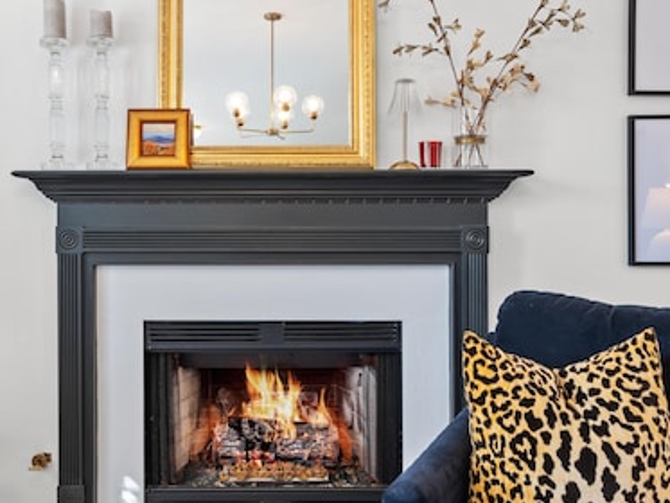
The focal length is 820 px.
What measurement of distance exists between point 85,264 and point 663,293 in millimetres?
1918

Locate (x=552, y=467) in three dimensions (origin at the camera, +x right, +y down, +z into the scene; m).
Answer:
(0.41, 0.41, 1.60)

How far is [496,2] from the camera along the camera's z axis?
2721 millimetres

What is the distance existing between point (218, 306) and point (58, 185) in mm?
642

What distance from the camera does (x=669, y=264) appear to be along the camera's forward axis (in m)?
2.81

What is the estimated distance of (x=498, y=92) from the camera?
274cm

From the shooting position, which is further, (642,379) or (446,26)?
(446,26)

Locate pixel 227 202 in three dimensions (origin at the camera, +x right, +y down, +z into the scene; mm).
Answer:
(-348, -160, 2603)

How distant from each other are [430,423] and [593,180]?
971 millimetres

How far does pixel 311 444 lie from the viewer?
2.83m

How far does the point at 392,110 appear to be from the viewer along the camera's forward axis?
8.90 ft

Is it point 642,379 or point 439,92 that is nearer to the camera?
point 642,379

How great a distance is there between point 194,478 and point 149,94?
1.30 metres

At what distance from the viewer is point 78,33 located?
8.65 feet

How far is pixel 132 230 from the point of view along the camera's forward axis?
2594 mm

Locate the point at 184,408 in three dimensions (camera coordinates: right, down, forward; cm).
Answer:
(-51, 53, 276)

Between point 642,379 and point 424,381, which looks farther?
point 424,381

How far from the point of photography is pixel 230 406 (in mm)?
2805

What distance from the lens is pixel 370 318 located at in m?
2.70

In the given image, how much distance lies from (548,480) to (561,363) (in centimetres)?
34

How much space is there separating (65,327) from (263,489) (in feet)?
2.73
